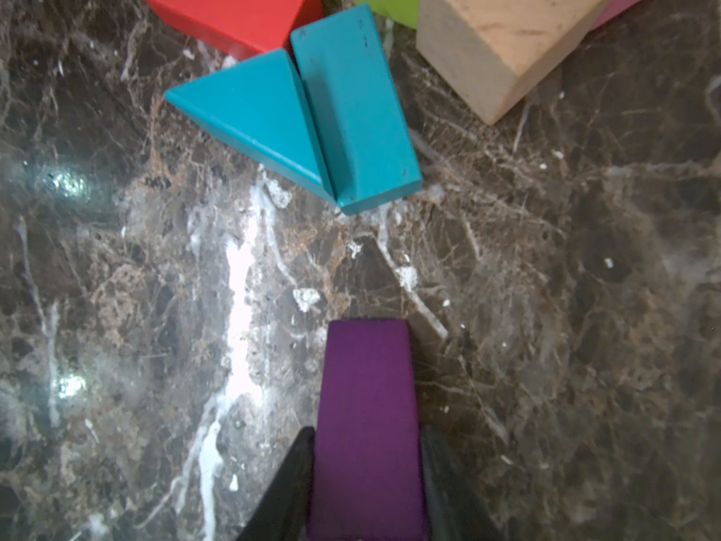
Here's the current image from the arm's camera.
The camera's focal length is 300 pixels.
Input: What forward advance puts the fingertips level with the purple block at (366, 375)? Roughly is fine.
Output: 6 mm.
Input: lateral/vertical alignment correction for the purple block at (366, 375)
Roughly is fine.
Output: Left: 1 mm and up: 20 mm.
